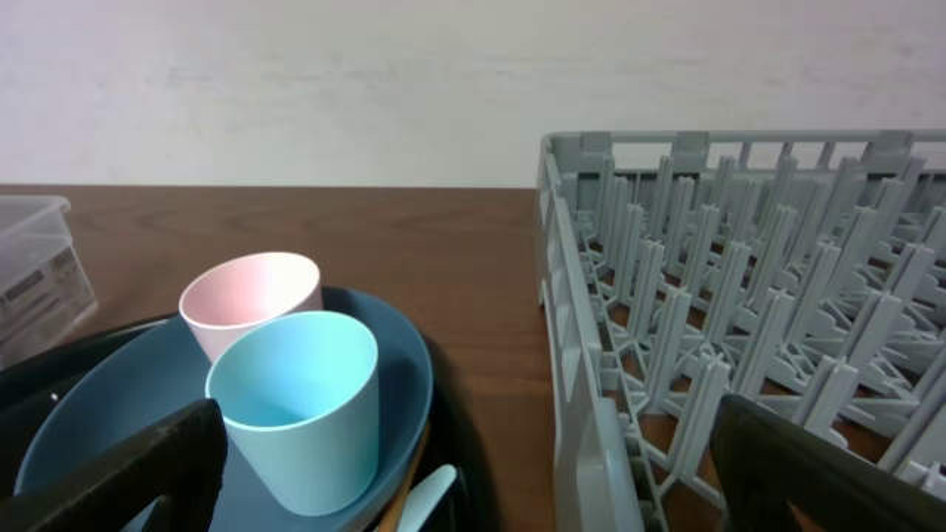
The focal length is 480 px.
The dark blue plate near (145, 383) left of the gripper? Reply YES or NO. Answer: YES.
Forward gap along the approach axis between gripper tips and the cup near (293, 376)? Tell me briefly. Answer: Close to 5.3 in.
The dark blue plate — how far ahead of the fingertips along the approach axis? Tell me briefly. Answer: 6.4 in along the approach axis.
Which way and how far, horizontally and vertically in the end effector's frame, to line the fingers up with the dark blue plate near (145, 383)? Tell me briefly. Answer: It's 7.9 in to the left and 4.6 in down.
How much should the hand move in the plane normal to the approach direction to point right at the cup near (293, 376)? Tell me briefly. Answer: It's 3.7 in to the left and 3.5 in down.
